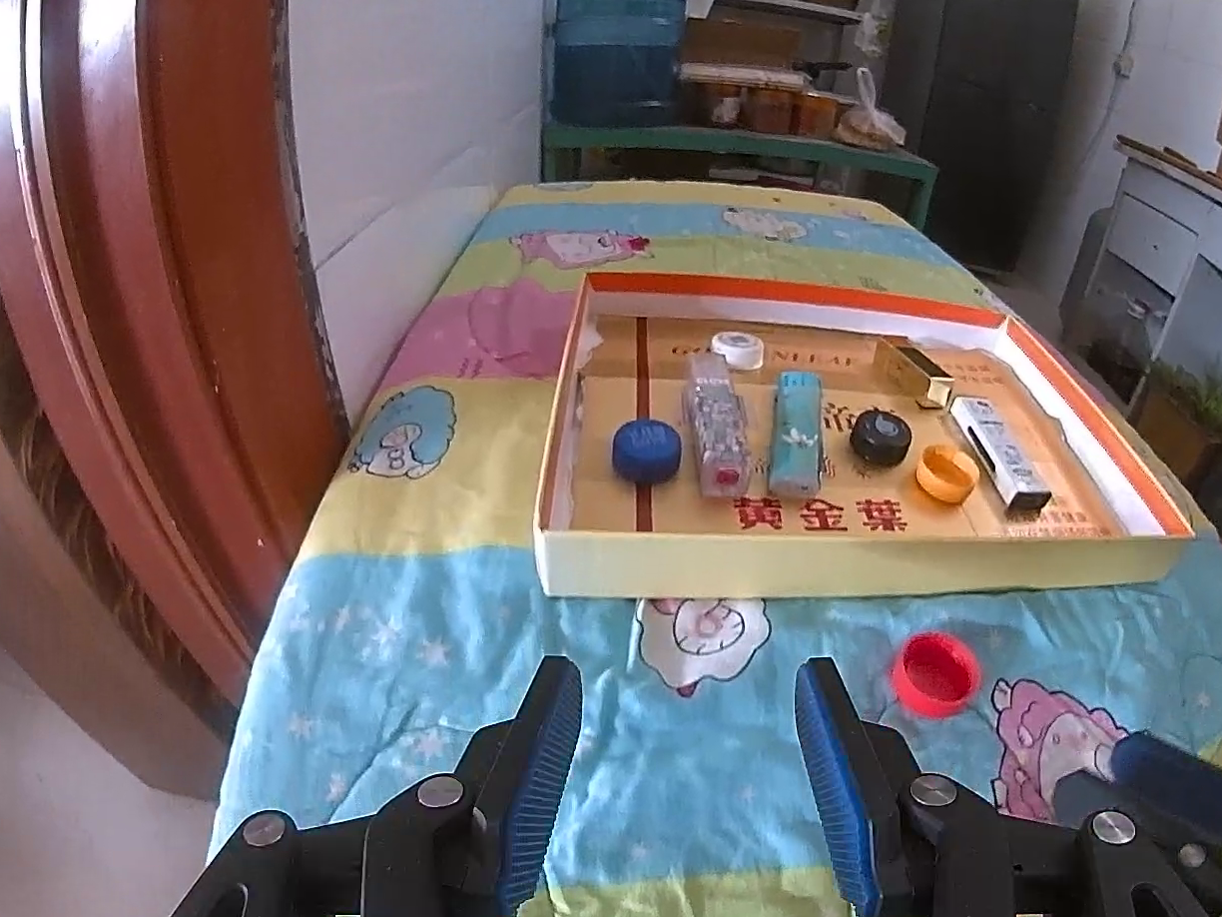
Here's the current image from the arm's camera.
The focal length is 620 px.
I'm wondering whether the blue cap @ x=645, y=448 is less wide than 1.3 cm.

no

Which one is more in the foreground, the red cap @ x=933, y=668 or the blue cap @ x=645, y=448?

the red cap

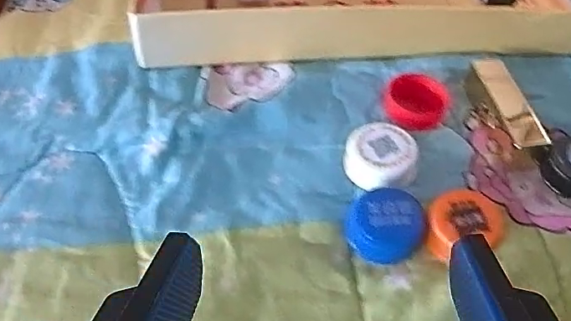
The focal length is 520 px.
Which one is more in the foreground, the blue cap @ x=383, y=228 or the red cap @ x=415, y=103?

the blue cap

